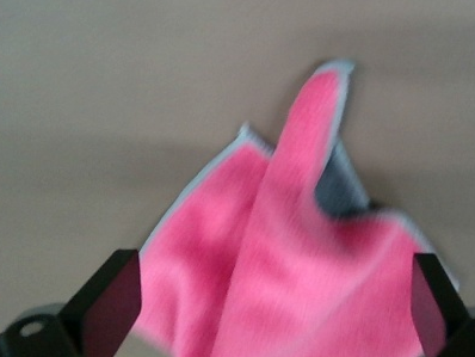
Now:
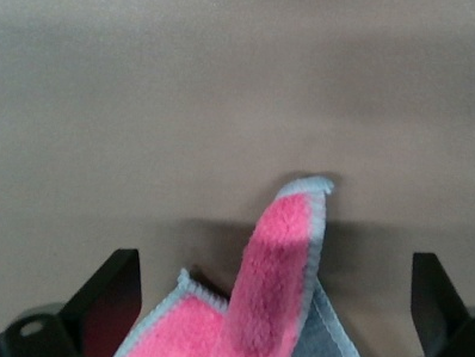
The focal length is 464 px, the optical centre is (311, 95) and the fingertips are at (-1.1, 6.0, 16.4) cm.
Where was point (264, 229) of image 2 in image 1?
[304, 95]
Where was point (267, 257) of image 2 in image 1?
[308, 110]
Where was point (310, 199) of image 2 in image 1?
[338, 75]
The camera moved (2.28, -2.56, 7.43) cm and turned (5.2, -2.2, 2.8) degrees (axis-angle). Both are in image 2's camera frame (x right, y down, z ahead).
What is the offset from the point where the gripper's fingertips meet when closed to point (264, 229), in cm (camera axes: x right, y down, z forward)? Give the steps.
In image 1: (304, 95)
Lens distortion: small
With the camera's turn undone = (304, 95) rotated by (-5.2, 2.2, -2.8) degrees = (323, 137)
Disparity in y = 137 - 229 = -92 px
Pixels from centre = 137 - 95 = 42 px
Depth = (focal length * move down - pixels from centre * move ahead) / disparity = (464 * (-2.56) - 42 * 7.43) / (-92) = (-1187.84 - 312.06) / (-92) = -1499.9 / (-92) = 16.3 cm
Right of the camera = (x - centre x) * depth / focal length = (264 - 311) * 16.3 / 464 = -1.7 cm
Down from the camera = (y - centre y) * depth / focal length = (229 - 95) * 16.3 / 464 = 4.7 cm
Offset = (right, down, depth) - fingertips = (-1.7, 4.7, 16.3) - (-1.1, 6.0, 16.4) = (-0.6, -1.3, -0.1) cm
Between the fingers? maybe
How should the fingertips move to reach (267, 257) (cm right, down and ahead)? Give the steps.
In image 1: (308, 110)
Lens distortion: small
With the camera's turn undone = (308, 110) rotated by (-5.2, 2.2, -2.8) degrees = (328, 152)
Disparity in y = 152 - 257 = -105 px
Pixels from centre = 152 - 95 = 57 px
Depth = (focal length * move down - pixels from centre * move ahead) / disparity = (464 * (-2.56) - 57 * 7.43) / (-105) = (-1187.84 - 423.51) / (-105) = -1611.35 / (-105) = 15.3 cm
Right of the camera = (x - centre x) * depth / focal length = (267 - 311) * 15.3 / 464 = -1.5 cm
Down from the camera = (y - centre y) * depth / focal length = (257 - 95) * 15.3 / 464 = 5.3 cm
Offset = (right, down, depth) - fingertips = (-1.5, 5.3, 15.3) - (-1.1, 6.0, 16.4) = (-0.4, -0.7, -1.1) cm
Between the fingers? yes
